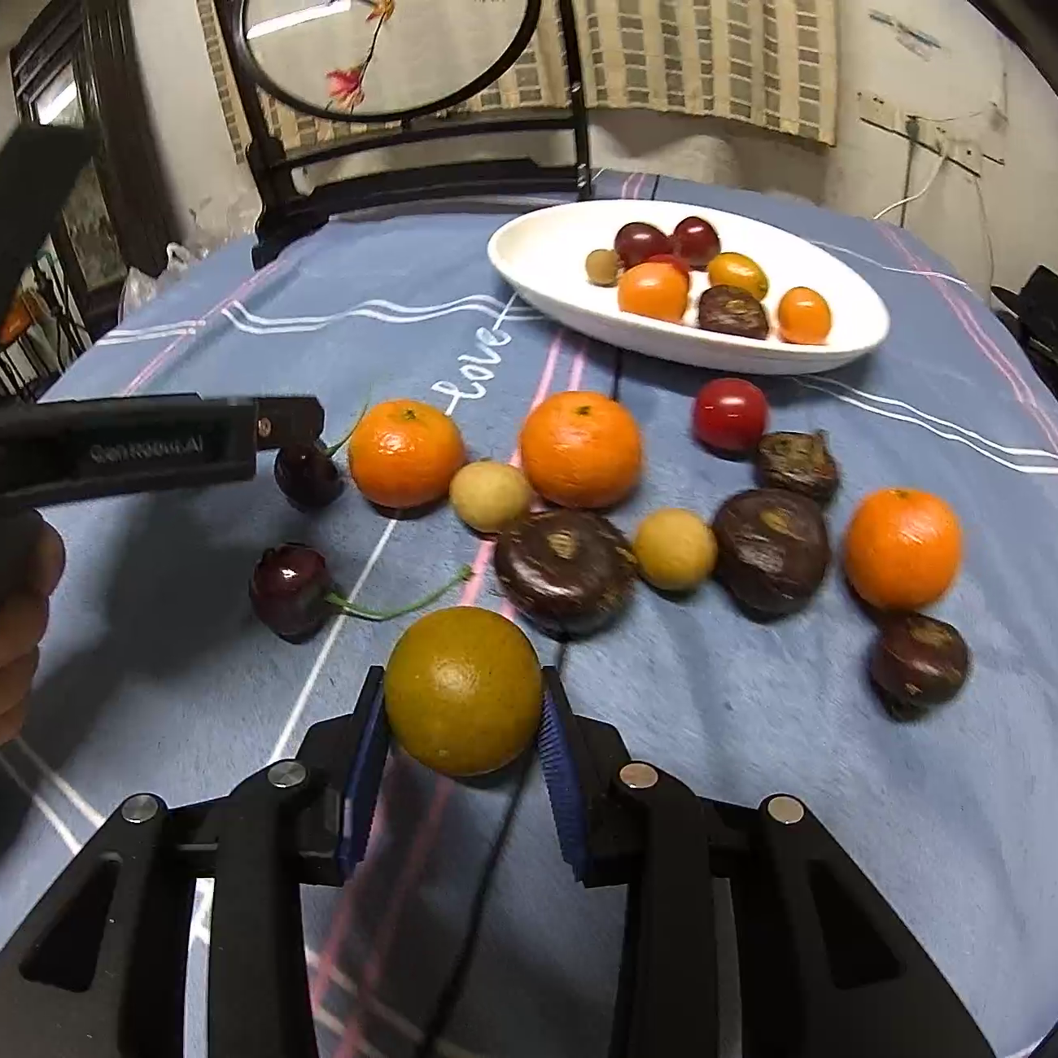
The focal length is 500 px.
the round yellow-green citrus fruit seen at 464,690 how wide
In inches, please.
1.4 in
